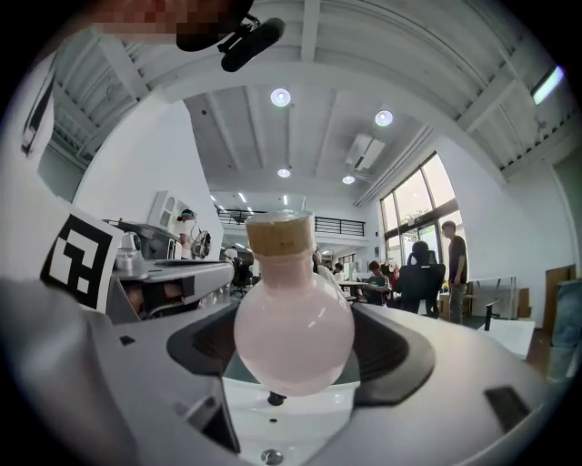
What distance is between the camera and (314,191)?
6.900 metres

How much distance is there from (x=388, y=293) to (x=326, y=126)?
5569mm

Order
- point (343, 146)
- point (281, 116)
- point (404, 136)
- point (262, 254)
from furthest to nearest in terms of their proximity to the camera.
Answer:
1. point (343, 146)
2. point (281, 116)
3. point (404, 136)
4. point (262, 254)

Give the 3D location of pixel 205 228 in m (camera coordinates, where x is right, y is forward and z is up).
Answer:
(-2.343, 3.236, 0.184)

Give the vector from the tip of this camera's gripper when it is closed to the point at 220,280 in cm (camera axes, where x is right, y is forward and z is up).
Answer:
(-8.1, 4.2, -0.1)

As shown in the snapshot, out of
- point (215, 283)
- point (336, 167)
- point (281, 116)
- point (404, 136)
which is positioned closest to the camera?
point (215, 283)

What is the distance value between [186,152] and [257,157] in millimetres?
4425

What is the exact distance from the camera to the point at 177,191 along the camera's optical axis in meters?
2.062

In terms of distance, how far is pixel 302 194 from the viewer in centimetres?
695.2

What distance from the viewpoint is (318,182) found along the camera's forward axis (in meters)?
7.002

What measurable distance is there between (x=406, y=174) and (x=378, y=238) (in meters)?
2.836

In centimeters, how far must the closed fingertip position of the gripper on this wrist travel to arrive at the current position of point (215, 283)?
9.1

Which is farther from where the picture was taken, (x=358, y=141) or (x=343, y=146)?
(x=343, y=146)

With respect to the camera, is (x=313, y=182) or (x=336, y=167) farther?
(x=313, y=182)

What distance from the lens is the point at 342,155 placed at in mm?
5285

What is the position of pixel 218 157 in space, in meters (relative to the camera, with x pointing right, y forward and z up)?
(-3.774, 5.816, 3.893)

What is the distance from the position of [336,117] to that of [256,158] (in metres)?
4.048

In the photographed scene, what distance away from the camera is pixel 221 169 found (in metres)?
6.631

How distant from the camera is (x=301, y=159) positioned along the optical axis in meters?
5.987

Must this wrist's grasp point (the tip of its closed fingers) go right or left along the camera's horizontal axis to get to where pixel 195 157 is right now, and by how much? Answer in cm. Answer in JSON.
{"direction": "left", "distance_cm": 230.6}

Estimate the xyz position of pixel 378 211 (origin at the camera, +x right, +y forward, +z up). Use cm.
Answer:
(386.3, 567.9, 111.4)

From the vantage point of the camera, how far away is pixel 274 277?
0.067m

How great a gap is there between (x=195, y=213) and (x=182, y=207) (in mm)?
509

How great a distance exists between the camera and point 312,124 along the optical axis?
13.999ft

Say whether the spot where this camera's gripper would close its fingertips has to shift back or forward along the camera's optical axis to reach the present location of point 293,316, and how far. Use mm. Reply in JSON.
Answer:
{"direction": "back", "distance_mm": 43}

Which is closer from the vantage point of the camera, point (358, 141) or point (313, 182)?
point (358, 141)

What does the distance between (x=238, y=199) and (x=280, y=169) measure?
3605 mm
